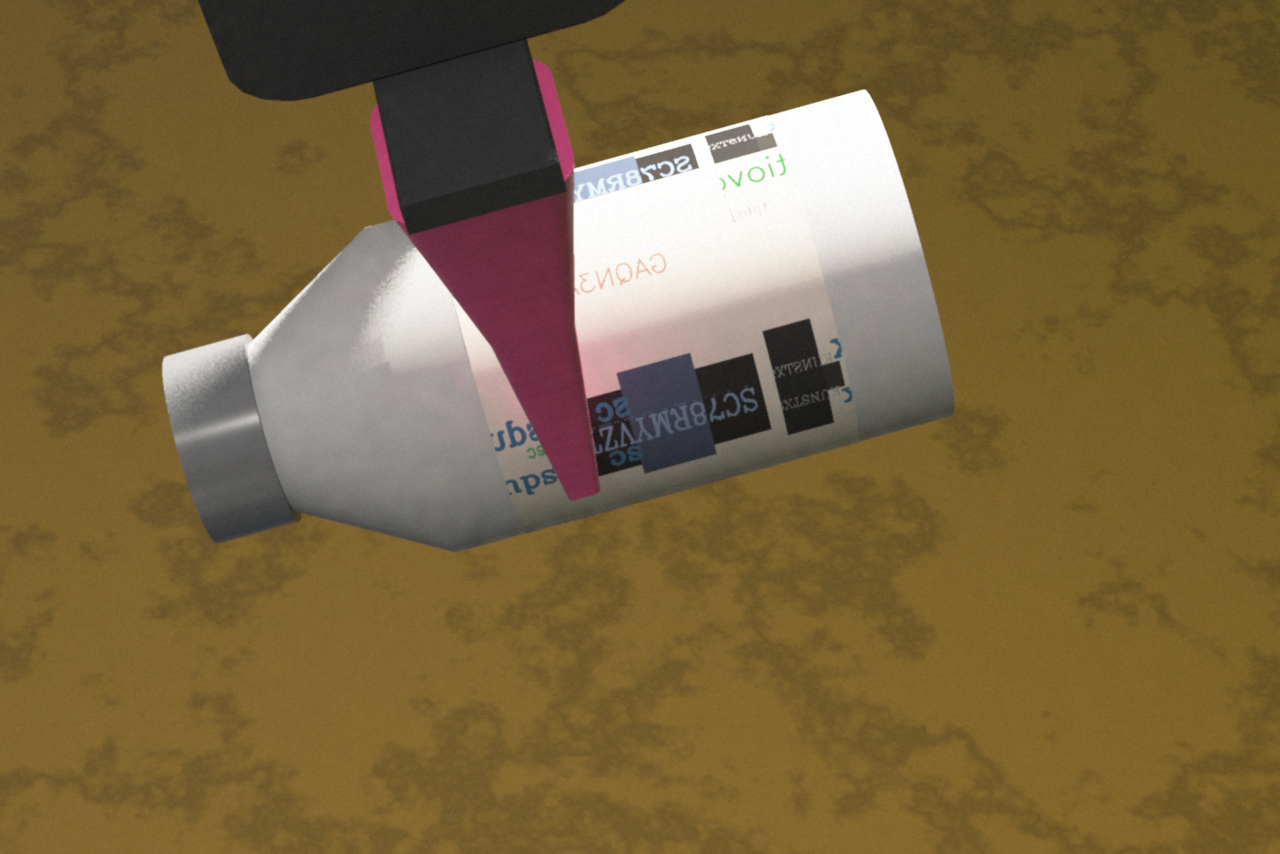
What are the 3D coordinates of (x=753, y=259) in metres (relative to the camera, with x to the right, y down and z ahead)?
(0.017, -0.024, 0.464)

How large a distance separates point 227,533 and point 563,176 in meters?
0.114

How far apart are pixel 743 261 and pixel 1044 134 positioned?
192.1 centimetres

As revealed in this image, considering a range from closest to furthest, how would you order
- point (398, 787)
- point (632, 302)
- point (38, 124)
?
point (632, 302)
point (398, 787)
point (38, 124)

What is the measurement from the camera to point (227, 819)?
1.877 metres

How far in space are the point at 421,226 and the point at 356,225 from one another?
1.869 m

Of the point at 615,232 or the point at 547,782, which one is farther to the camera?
the point at 547,782

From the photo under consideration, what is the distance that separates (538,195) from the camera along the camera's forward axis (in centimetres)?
39.2

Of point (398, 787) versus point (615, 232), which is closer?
point (615, 232)

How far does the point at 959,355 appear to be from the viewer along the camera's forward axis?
2.184 metres

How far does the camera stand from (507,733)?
1.932 metres

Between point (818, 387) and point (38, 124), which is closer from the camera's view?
point (818, 387)

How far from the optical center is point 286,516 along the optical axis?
1.590 feet

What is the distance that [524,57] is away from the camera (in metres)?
0.402

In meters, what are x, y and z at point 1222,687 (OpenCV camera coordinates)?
(0.363, 0.162, 1.984)

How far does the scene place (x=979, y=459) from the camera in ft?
6.938

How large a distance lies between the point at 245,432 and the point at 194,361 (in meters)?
0.015

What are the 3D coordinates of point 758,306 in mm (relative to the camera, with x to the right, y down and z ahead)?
(17, -18, 464)

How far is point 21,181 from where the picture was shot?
226.6cm

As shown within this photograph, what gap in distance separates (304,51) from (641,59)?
2014 millimetres

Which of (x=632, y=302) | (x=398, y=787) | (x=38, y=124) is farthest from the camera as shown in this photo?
(x=38, y=124)

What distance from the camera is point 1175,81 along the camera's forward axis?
240.6cm

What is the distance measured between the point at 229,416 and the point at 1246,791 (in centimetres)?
152.9
